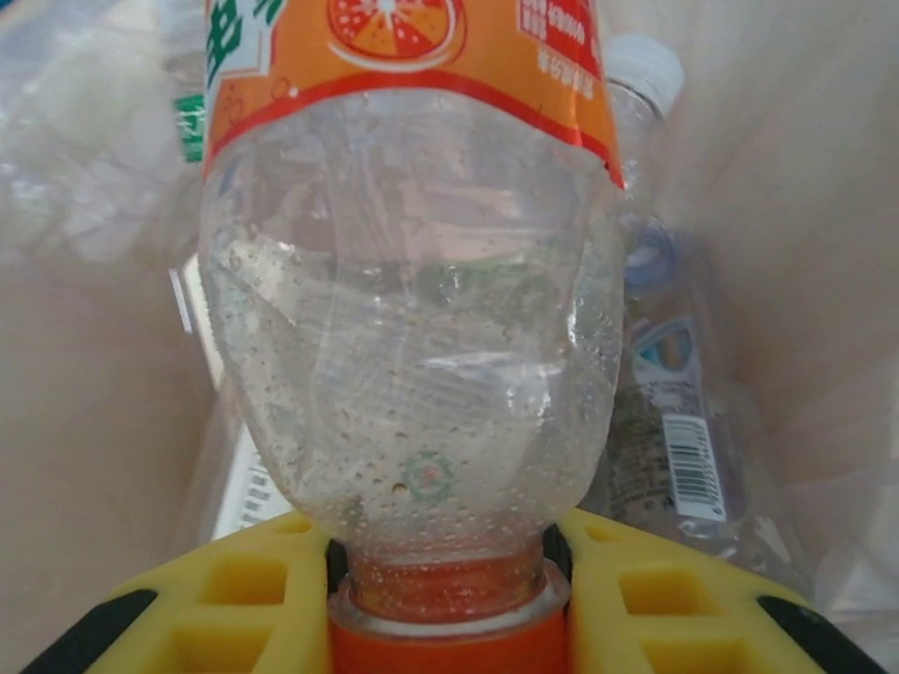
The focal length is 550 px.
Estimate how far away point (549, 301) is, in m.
0.062
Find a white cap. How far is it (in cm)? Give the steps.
Position in the image: (645, 63)
Edge pixels: (607, 44), (679, 92)
Size in the image = √((679 - 607)² + (92 - 44)²) = 87 px
Actual size ≈ 3.1 cm
Distance from the camera = focal length · actual size / size in the image = 550 · 3.1 / 87 = 19.6 cm
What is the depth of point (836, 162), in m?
0.172
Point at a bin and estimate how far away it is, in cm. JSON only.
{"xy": [801, 211], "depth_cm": 19.0}
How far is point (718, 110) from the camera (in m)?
0.192
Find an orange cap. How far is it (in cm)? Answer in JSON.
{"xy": [447, 655], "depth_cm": 5.3}
